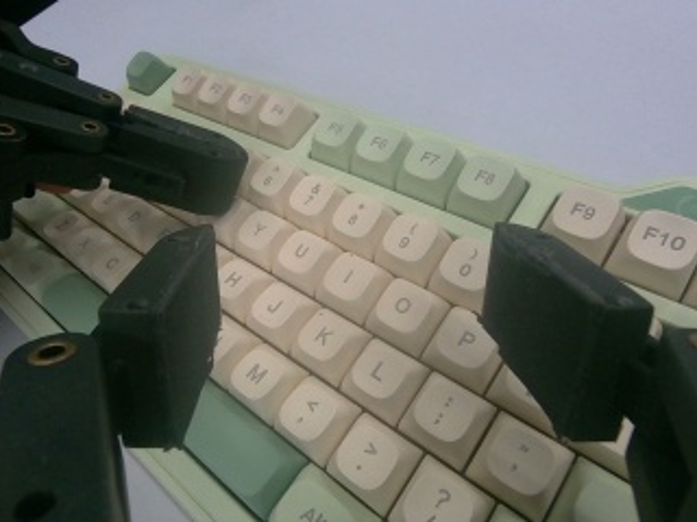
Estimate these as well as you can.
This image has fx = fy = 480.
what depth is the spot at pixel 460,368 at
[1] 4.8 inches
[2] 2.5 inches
[1]
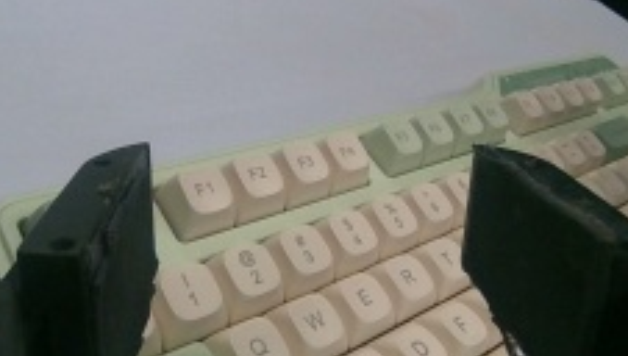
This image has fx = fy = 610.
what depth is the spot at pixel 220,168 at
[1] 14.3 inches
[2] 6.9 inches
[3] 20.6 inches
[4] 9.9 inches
[2]
